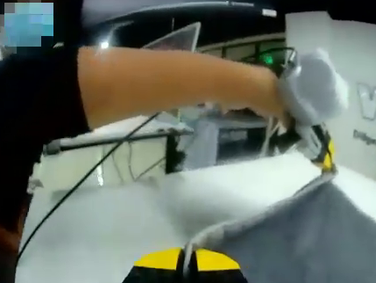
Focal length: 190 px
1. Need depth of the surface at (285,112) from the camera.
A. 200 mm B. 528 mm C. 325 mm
A. 200 mm
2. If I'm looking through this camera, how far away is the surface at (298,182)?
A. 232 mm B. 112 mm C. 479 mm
C. 479 mm
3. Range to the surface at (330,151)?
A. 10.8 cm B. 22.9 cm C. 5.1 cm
B. 22.9 cm
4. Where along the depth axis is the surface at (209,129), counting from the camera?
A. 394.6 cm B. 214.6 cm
B. 214.6 cm
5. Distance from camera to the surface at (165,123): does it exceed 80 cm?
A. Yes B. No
B. No
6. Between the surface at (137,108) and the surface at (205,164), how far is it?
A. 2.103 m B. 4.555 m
A. 2.103 m
